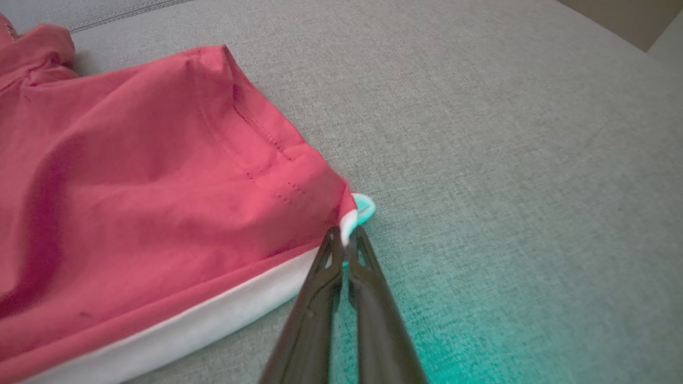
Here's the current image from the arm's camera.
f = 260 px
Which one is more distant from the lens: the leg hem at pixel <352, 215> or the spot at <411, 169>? The spot at <411, 169>
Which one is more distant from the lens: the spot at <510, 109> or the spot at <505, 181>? The spot at <510, 109>
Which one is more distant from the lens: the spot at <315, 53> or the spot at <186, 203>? The spot at <315, 53>
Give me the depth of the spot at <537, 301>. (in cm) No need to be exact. 9 cm
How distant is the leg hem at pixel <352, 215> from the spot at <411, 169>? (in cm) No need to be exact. 4 cm
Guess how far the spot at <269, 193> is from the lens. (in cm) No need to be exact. 10 cm
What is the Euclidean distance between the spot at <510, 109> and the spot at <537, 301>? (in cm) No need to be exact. 10 cm
